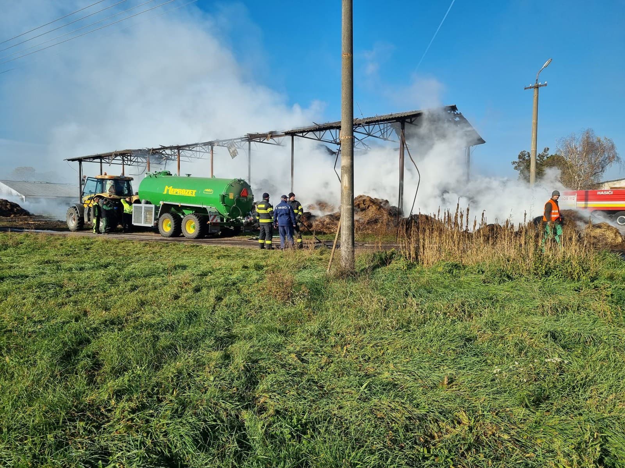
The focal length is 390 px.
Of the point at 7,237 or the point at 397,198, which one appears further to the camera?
the point at 397,198

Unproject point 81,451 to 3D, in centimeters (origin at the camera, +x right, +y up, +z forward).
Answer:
(-134, -126, 226)

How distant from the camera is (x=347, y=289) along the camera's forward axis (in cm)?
531

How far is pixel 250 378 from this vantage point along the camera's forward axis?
10.1 feet

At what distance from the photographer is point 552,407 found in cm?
271

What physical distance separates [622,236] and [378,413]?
14.7 meters

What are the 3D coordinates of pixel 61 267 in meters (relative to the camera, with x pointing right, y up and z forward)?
(-4.68, -0.62, 7.29)

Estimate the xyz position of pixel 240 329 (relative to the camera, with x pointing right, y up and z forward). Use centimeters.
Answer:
(-76, -100, 407)

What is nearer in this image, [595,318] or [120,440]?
[120,440]

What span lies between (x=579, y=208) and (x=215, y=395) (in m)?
21.2

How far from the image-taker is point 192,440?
235 cm

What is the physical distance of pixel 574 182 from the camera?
3206 centimetres

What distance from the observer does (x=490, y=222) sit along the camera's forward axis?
1692 cm

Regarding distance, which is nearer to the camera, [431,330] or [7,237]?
[431,330]

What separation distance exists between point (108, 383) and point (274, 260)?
5.18m

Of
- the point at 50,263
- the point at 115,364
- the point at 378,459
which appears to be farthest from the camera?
the point at 50,263

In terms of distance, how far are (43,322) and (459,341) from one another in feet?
14.3

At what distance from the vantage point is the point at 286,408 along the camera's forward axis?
271 cm

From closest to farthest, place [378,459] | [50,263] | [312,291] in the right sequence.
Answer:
[378,459] → [312,291] → [50,263]

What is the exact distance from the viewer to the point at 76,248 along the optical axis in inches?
394

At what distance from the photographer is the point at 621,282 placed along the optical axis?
5.56 meters

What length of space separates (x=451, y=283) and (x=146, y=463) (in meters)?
4.66

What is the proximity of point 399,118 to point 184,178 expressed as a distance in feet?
28.7
